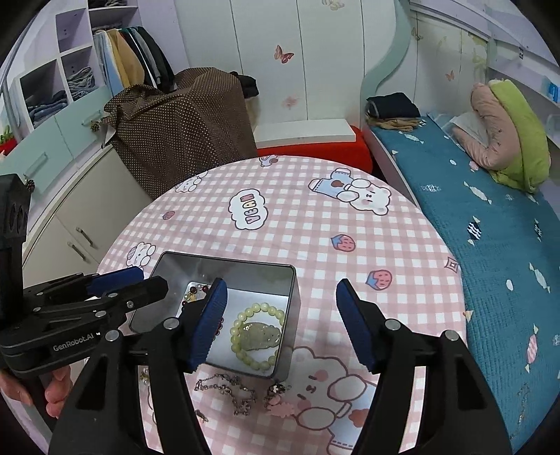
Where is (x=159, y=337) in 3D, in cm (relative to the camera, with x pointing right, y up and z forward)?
(-4.5, -4.1, 6.3)

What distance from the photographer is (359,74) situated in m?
1.072

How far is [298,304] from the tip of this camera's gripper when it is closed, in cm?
8.4

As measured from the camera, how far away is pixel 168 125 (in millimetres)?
668

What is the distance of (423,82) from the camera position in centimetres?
99.6

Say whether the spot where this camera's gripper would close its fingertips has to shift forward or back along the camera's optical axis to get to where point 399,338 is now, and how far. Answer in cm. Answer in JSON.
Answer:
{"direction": "back", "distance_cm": 6.6}

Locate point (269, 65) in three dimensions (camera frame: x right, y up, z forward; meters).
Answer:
(-0.065, 1.018, 1.084)

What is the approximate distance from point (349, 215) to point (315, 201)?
58mm

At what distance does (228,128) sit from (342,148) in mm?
644

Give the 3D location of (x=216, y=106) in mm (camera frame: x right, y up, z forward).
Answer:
(-259, 495, 764)

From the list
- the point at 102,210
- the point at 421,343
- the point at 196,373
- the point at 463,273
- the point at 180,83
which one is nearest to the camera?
the point at 421,343

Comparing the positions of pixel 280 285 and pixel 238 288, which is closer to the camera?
pixel 280 285

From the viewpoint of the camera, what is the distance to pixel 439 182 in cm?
72.4

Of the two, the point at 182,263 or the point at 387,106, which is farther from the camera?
the point at 387,106

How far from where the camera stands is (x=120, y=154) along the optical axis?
2.487ft

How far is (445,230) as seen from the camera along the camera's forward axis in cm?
56.9

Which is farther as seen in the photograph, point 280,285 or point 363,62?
point 363,62

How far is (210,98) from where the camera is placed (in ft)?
2.346

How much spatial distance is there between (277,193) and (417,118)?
48.76 inches

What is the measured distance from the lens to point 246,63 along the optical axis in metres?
1.073

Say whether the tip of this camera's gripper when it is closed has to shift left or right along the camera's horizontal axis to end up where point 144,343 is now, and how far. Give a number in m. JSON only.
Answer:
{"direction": "left", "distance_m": 0.054}

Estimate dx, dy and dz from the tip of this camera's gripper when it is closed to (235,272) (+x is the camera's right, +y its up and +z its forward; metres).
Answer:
(-0.044, -0.007, 0.074)

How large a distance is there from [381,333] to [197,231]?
0.300 metres

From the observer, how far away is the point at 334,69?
3.512ft

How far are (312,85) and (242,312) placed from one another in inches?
55.44

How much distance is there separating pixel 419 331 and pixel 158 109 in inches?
36.88

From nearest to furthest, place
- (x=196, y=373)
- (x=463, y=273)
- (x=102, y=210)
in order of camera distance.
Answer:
(x=196, y=373), (x=463, y=273), (x=102, y=210)
